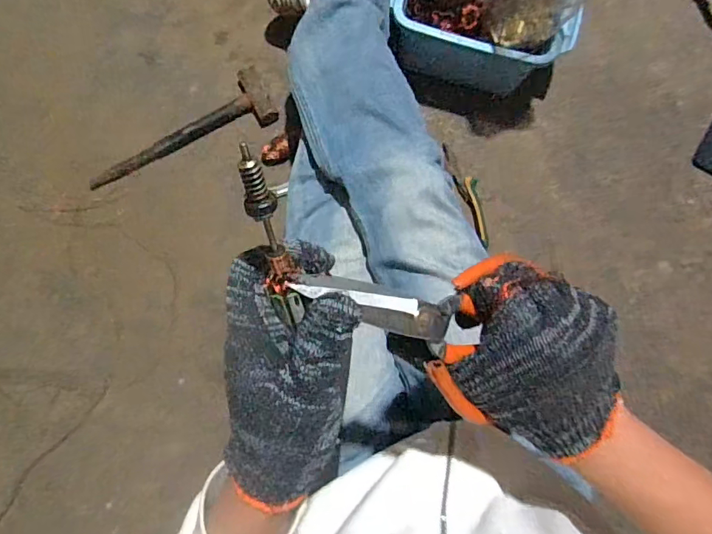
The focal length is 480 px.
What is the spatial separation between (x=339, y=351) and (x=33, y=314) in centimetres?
85.4

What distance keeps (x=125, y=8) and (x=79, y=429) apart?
2.532 feet

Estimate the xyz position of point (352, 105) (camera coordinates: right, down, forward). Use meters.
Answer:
(-0.006, -0.218, 0.651)

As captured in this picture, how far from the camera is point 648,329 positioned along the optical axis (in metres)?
0.949

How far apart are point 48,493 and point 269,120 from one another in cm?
75.7

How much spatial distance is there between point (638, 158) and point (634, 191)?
2.29 inches

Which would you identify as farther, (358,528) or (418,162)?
(418,162)

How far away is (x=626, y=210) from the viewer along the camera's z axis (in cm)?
88.7

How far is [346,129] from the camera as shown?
25.30 inches

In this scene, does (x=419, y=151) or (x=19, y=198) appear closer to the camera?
(x=419, y=151)

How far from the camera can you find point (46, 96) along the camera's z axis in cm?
87.2

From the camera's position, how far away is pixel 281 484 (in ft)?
0.793

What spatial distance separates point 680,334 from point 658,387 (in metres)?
0.115

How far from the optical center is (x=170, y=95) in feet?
2.918

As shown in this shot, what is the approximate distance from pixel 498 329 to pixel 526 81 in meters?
0.695

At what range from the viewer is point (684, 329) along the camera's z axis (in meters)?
0.928

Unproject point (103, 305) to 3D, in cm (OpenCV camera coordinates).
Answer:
(-45.0, 6.9, 84.4)

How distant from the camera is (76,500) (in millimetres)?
807

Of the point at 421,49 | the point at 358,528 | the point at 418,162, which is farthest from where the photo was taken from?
the point at 421,49

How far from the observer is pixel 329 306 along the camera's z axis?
218 mm

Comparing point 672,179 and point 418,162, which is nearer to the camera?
point 418,162

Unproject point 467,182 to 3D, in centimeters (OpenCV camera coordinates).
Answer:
(19.5, -14.8, 85.2)

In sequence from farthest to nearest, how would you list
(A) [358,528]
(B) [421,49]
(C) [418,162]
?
1. (B) [421,49]
2. (C) [418,162]
3. (A) [358,528]
